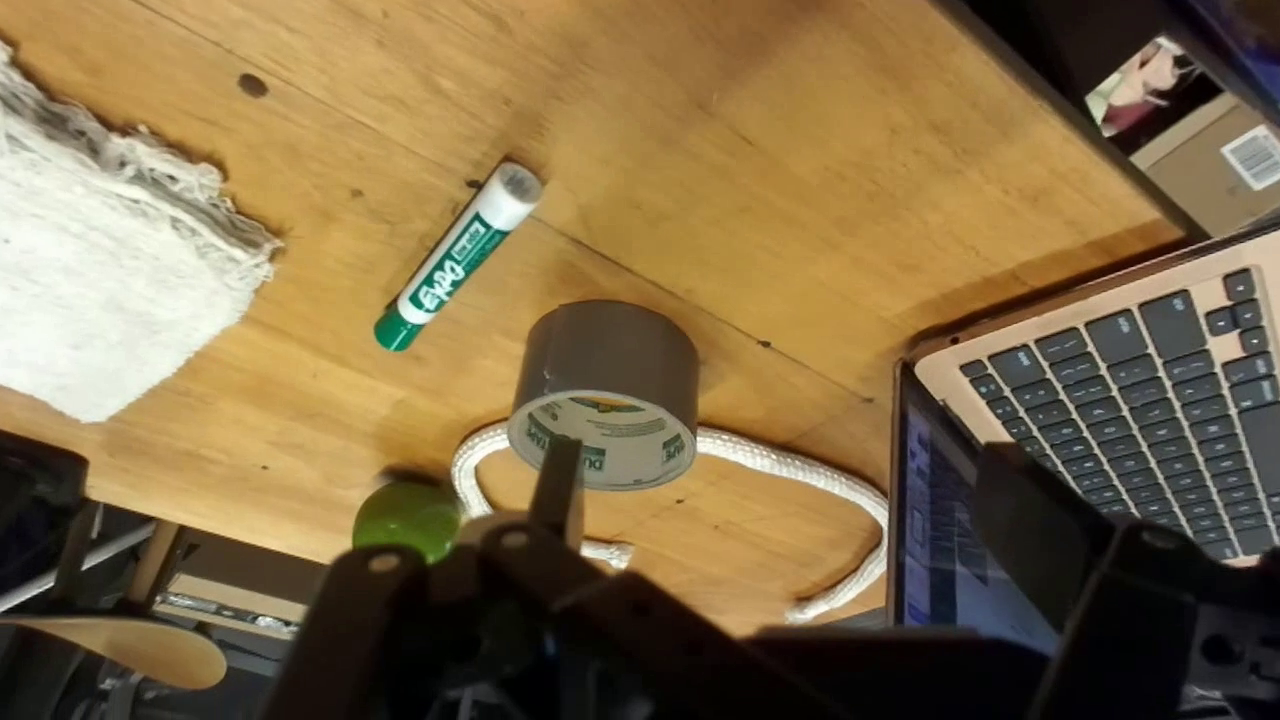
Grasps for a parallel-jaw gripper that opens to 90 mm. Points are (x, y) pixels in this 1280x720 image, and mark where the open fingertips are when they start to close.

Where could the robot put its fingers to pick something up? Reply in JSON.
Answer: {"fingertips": [[406, 231], [491, 277]]}

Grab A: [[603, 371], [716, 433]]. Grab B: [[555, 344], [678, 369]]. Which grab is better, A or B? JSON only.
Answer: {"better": "A", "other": "too_narrow"}

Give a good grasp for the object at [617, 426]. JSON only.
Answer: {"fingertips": [[511, 369], [706, 396]]}

